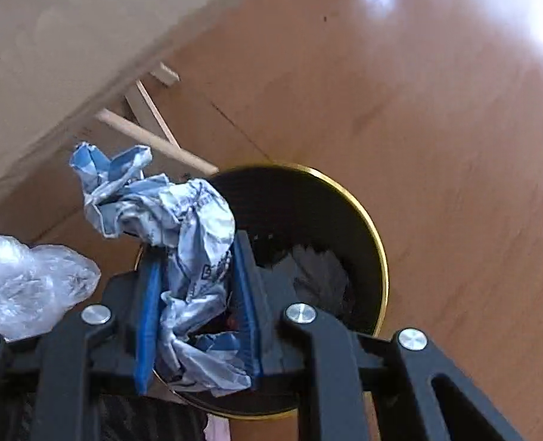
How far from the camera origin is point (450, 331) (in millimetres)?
534

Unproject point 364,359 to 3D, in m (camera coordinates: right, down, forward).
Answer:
(0.022, 0.032, 0.078)

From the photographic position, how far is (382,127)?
659 millimetres

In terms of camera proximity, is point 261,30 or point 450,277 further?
point 261,30

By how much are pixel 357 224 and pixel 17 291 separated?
300 millimetres

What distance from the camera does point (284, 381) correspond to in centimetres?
7.3

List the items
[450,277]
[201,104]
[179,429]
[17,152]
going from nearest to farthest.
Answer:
[17,152] < [179,429] < [450,277] < [201,104]

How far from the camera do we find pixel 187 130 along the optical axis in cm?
75.2

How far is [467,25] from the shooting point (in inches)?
26.51

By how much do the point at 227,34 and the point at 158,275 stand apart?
855 mm

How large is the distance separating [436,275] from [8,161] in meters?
0.597

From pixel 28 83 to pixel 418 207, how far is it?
1.937ft

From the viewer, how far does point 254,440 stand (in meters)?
0.535

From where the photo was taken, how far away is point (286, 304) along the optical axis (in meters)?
0.090

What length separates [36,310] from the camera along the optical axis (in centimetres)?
13.4

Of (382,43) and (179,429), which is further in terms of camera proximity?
(382,43)

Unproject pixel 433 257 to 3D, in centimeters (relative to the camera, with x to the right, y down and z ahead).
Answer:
(27.4, 7.1, 57.4)

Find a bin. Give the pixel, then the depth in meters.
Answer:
[369, 238], 0.337 meters
